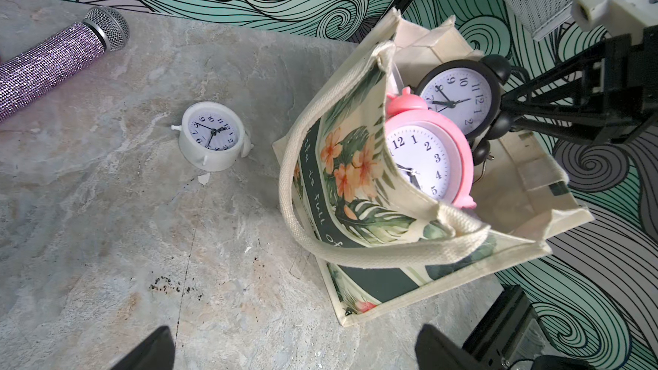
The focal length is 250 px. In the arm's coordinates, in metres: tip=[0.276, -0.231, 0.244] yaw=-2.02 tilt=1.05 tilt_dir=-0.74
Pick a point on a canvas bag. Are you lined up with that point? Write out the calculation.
Canvas bag: pixel (396, 246)
Spot straight below the gripper: (202, 339)
Error right in the picture ≈ 0.110 m
Error up in the picture ≈ 0.058 m
Picture right, in the arm's axes = (cos(yaw), sin(yaw)) = (cos(-2.02), sin(-2.02)) = (-0.434, -0.901)
Picture up, in the arm's axes = (-sin(yaw), cos(yaw)) = (0.901, -0.434)
Move = error right × picture right + error up × picture up = 0.110 × (-0.434, -0.901) + 0.058 × (0.901, -0.434) = (0.005, -0.124) m
New position = tip + move = (0.276, -0.231) + (0.005, -0.124) = (0.281, -0.355) m
Length of the move = √(0.005² + (-0.124)²) = 0.124 m
Lined up (within 0.02 m)? 0.124 ≥ 0.02, so no
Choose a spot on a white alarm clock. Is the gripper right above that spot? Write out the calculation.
White alarm clock: pixel (214, 139)
Spot straight below the gripper: (202, 339)
Error right in the picture ≈ -0.028 m, ignoring height (the point only appears right of the landing spot because of the viewpoint)
Error up in the picture ≈ 0.230 m
Picture right, in the arm's axes = (cos(yaw), sin(yaw)) = (cos(-2.02), sin(-2.02)) = (-0.434, -0.901)
Picture up, in the arm's axes = (-sin(yaw), cos(yaw)) = (0.901, -0.434)
Move = error right × picture right + error up × picture up = -0.028 × (-0.434, -0.901) + 0.230 × (0.901, -0.434) = (0.219, -0.075) m
New position = tip + move = (0.276, -0.231) + (0.219, -0.075) = (0.495, -0.306) m
Length of the move = √(0.219² + (-0.075)²) = 0.231 m
Lined up (within 0.02 m)? 0.231 ≥ 0.02, so no
